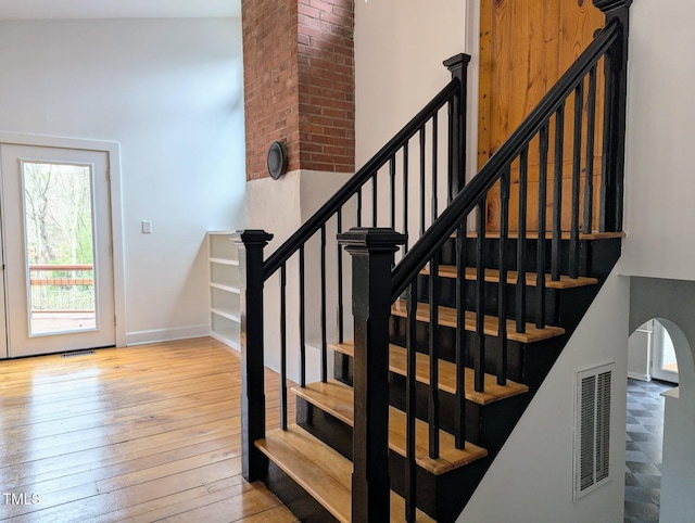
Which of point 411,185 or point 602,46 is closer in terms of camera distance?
point 602,46

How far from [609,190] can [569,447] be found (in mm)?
1101

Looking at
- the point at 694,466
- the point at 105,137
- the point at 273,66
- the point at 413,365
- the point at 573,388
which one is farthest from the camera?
the point at 105,137

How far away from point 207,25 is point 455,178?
3.55 metres

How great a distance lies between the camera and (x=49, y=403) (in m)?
3.16

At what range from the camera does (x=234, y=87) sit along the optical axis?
5.26 metres

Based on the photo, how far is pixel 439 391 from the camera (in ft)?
6.04

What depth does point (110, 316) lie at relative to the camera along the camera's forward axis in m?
4.72

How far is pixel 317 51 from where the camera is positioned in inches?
139

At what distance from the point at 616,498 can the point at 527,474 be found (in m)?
0.69

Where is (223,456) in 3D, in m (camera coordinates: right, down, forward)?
(-0.63, 0.98, 2.42)

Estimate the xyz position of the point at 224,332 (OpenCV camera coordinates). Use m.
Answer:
(-1.32, 0.76, 5.15)

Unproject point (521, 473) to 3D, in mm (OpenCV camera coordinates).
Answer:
(651, 793, 1793)

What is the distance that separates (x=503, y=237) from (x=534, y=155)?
3.89 feet

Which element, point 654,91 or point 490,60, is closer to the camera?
point 654,91

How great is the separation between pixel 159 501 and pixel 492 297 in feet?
5.50

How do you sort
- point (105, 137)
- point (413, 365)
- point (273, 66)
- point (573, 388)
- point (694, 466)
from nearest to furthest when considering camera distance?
point (413, 365)
point (573, 388)
point (694, 466)
point (273, 66)
point (105, 137)

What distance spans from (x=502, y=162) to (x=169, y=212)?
4.08 metres

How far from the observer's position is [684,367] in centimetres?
282

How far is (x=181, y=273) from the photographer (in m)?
5.10

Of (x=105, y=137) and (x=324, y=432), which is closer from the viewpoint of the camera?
(x=324, y=432)

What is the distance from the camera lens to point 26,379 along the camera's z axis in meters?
3.71

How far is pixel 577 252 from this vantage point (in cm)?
197
